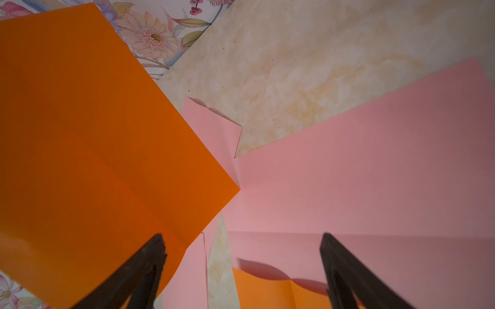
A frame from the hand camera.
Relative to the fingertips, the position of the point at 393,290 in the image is lower.
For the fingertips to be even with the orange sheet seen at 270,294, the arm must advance 5.5cm.
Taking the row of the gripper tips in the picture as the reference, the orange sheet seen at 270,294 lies below it.
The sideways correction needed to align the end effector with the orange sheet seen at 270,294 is 3.5cm to the right.
